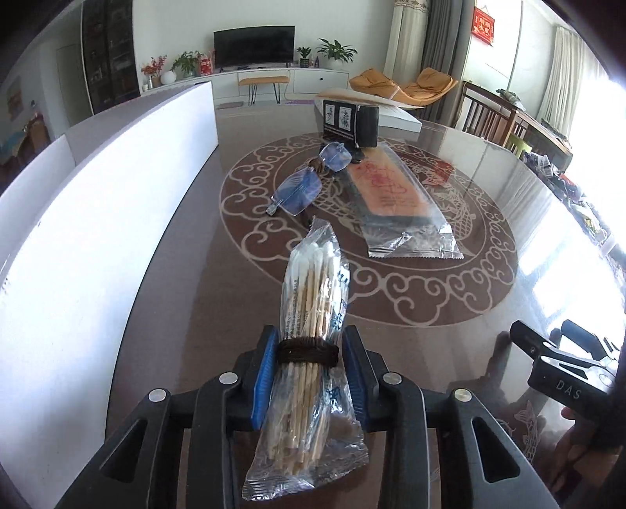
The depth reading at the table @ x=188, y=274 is 0.16 m.
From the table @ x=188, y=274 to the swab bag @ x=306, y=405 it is 0.13 m.
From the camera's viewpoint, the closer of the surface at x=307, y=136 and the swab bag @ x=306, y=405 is the swab bag @ x=306, y=405.
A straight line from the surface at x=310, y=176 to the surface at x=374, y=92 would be 1.94 m long.
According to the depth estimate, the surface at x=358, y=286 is 0.17 m from the camera.
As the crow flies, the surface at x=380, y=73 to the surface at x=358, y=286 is 2.47 m.
